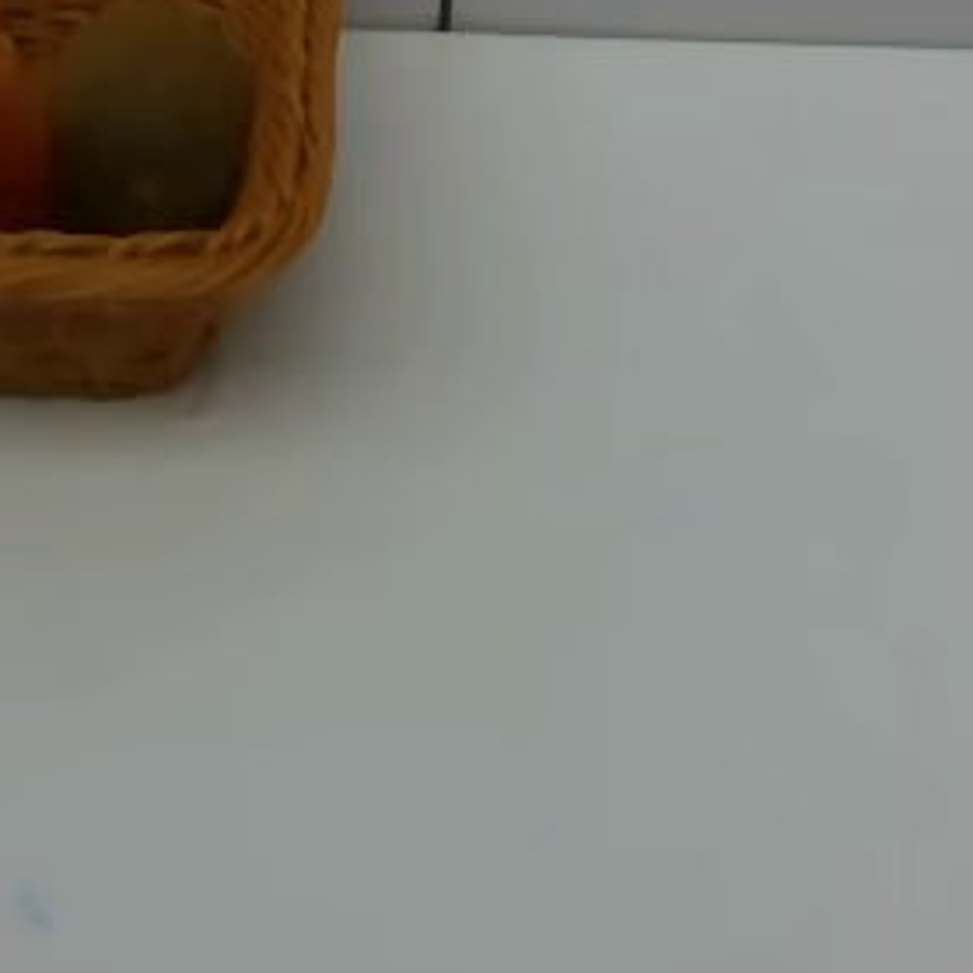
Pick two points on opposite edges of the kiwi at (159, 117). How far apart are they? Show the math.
True size: about 5.2 cm
Edge pixels: (54, 117), (250, 117)
Size in the image = 250 - 54 = 196 px
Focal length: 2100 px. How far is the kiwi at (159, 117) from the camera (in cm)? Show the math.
Depth = focal length * true size / size in the image = 2100 * 5.2 / 196 = 55.7 cm
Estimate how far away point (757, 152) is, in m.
0.64
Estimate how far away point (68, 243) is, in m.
0.50
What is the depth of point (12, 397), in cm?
55.7
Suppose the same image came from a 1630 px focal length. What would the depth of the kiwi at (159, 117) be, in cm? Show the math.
Depth = focal length * true size / size in the image = 1630 * 5.2 / 196 = 43.2 cm
